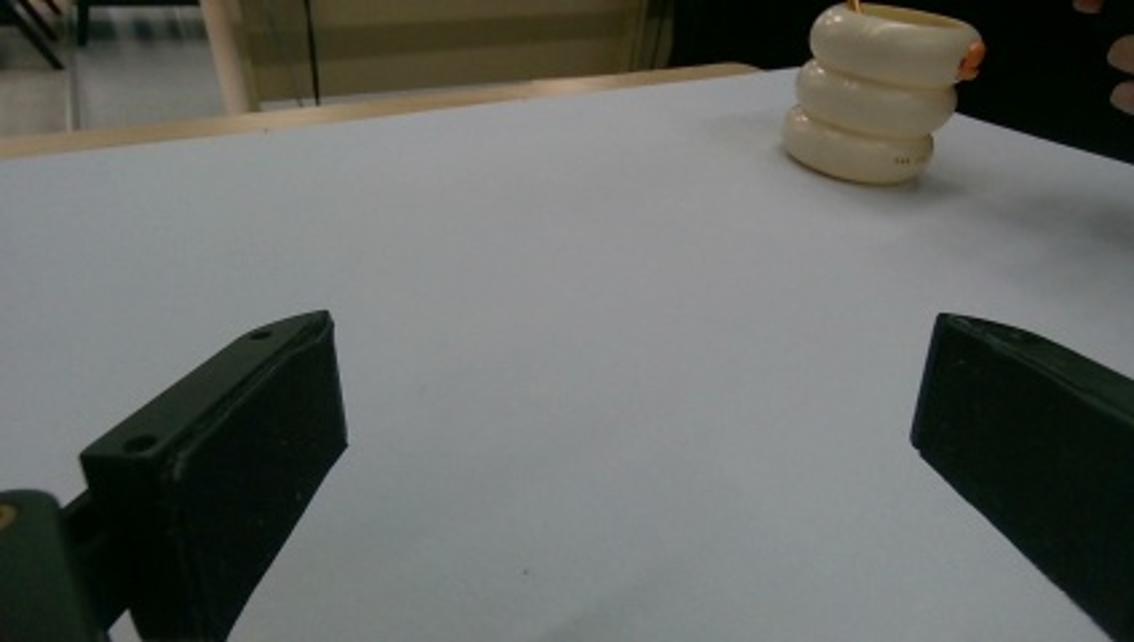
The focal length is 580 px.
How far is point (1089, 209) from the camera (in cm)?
39.8
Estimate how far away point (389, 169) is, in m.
0.35
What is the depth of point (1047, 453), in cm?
7.3
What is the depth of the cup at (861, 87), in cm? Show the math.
Real size ≈ 10.0 cm
Edge pixels: (800, 70), (951, 114)
Size in the image = √((951 − 800)² + (114 − 70)²) = 157 px
Distance from the camera = focal length × real size ÷ size in the image = 580 × 10.0 ÷ 157 = 36.9 cm
